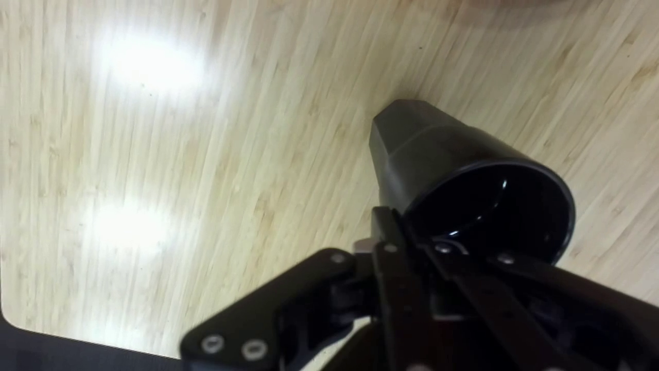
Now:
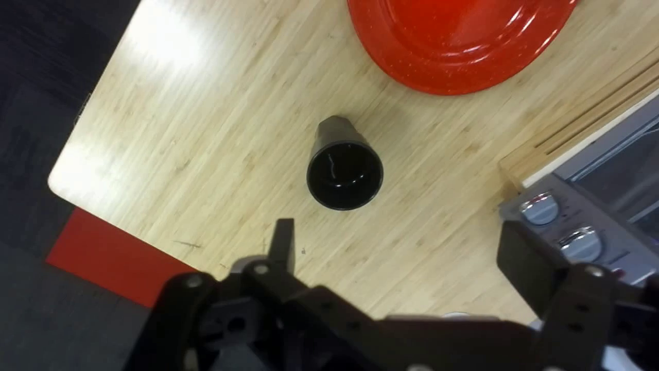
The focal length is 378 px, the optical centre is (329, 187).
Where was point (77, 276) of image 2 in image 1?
hidden
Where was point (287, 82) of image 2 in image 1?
[279, 64]
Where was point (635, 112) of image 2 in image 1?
out of view
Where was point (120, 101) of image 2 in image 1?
[39, 181]
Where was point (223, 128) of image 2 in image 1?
[206, 172]
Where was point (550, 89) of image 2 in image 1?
out of view
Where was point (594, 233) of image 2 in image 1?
out of view
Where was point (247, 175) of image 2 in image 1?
[269, 230]
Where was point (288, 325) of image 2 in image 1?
on the gripper
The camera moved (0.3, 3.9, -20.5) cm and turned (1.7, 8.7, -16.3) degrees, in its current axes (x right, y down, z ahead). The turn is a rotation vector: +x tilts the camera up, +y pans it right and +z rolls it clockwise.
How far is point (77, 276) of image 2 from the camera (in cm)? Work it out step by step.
Same point in image 1: hidden, so can't triangulate
Depth by eye: about 146.7 cm
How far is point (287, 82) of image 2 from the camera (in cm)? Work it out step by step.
Same point in image 1: (279, 64)
Lens distortion: small
Without the rotation = (279, 64) rotated by (-1.7, -8.7, 16.3) degrees = (257, 56)
Disparity in x = 257 - 287 = -30 px
Pixels from centre = 257 - 329 = -72 px
Depth = (focal length * move right - pixels from centre * move ahead) / disparity = (378 * 0.3 - (-72) * (-20.5)) / (-30) = (113.4 - 1476) / (-30) = -1362.6 / (-30) = 45.4 cm
